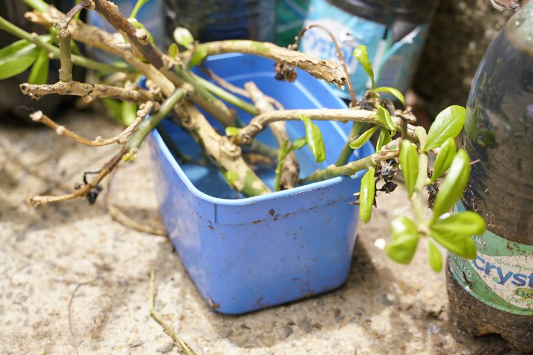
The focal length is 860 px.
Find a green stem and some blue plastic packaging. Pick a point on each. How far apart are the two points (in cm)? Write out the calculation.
Green stem: pixel (339, 170), depth ≈ 56.3 cm
Blue plastic packaging: pixel (261, 224), depth ≈ 56.3 cm
Difference across the image ≈ 6.2 cm
Depth difference = 56.3 - 56.3 = 0.0 cm
Straight-line distance = √(difference across the image² + depth difference²) = √(6.2² + 0.0²) = 6.2 cm
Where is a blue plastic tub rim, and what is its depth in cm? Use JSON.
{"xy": [260, 197], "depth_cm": 54.4}
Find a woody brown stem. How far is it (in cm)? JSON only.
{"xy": [312, 115], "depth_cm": 56.6}
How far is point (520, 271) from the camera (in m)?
0.534
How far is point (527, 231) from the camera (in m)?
0.521
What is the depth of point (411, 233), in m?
0.441
